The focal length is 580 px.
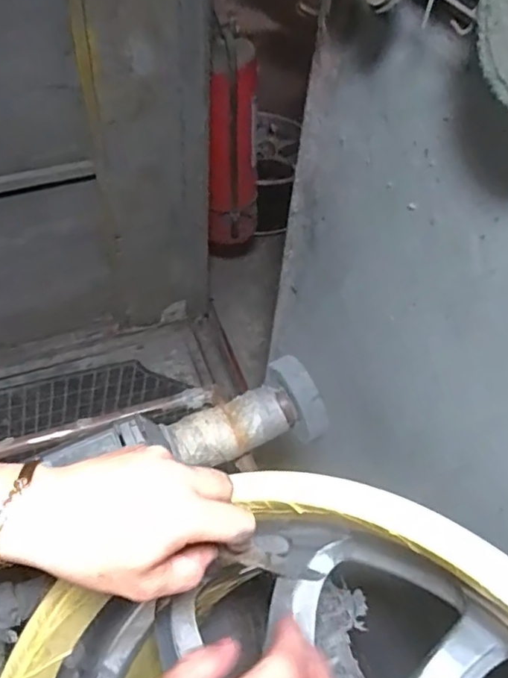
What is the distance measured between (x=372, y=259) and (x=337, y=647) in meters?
0.431

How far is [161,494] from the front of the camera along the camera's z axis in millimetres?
304

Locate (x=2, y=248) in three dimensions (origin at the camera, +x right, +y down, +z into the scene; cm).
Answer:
(-57.1, -20.5, 128.1)

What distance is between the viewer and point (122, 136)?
46.78 inches

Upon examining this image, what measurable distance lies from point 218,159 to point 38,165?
0.395 metres

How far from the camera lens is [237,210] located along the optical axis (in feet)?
4.668

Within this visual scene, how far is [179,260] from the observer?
1.469m

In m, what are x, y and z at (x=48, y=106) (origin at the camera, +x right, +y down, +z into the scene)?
(-0.405, -0.454, 1.122)

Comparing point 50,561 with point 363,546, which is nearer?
point 50,561

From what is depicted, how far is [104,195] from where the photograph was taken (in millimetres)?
1284

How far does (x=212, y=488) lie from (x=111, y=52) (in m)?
1.005

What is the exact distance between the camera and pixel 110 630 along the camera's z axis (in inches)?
18.78

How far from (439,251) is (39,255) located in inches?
39.94

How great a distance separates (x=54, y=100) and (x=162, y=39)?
239 mm

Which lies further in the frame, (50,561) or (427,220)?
(427,220)

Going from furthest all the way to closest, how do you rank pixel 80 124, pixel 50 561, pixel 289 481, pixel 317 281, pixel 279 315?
pixel 80 124 > pixel 279 315 > pixel 317 281 > pixel 289 481 > pixel 50 561

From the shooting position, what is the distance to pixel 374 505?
0.351 m

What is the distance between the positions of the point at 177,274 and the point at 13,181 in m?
0.474

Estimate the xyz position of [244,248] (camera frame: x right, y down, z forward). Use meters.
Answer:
(-0.033, -0.277, 1.791)

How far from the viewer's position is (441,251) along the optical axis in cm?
60.6

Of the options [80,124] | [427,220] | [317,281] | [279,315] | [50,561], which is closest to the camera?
[50,561]

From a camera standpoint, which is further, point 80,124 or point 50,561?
point 80,124

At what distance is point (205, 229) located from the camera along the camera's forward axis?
142.6 centimetres
